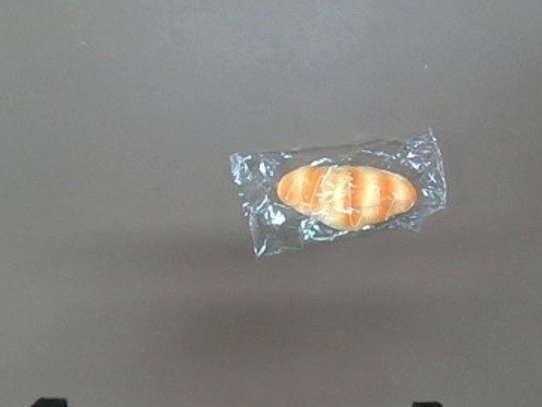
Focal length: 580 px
how far to the roll at pixel 343,194 from the fingertips
=> 38.5 centimeters
